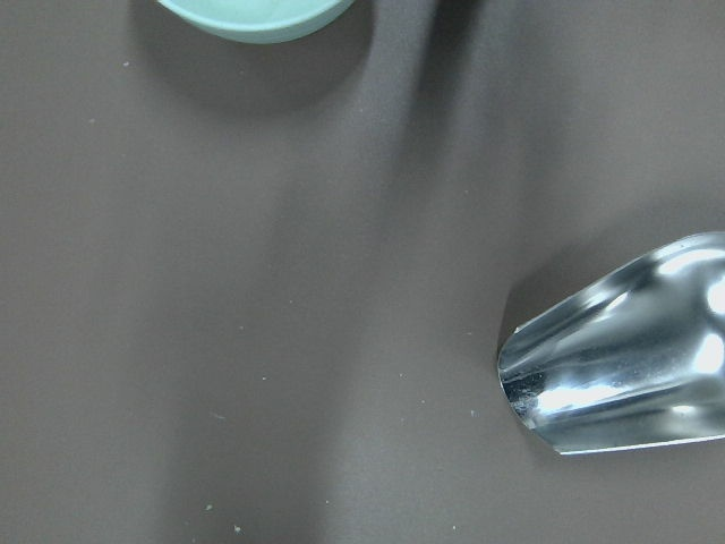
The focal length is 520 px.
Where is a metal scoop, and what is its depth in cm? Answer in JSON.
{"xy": [617, 368], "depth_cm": 26.6}
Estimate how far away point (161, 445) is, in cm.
28.8
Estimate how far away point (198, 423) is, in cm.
28.8
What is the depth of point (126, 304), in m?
0.288
